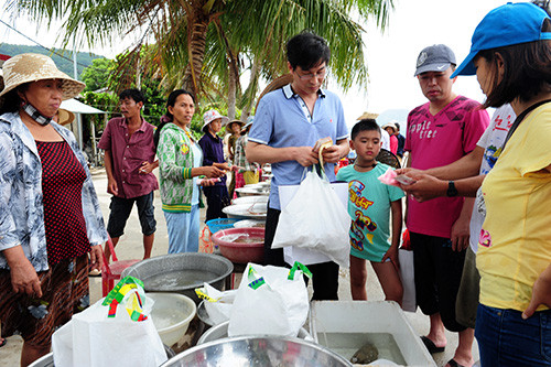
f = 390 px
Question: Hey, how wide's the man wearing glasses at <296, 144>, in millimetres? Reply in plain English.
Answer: The man wearing glasses at <296, 144> measures 489 millimetres across.

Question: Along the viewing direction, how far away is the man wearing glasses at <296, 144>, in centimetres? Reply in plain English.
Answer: The depth of the man wearing glasses at <296, 144> is 190.9 centimetres.

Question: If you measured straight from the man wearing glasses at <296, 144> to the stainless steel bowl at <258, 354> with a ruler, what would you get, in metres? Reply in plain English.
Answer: A straight line from the man wearing glasses at <296, 144> to the stainless steel bowl at <258, 354> would be 1.017 metres long.

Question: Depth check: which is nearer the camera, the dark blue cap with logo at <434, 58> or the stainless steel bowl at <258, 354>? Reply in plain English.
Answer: From the camera's viewpoint, the closer of the dark blue cap with logo at <434, 58> and the stainless steel bowl at <258, 354> is the stainless steel bowl.

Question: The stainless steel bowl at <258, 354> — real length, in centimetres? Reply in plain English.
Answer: The overall length of the stainless steel bowl at <258, 354> works out to 57.8 centimetres.

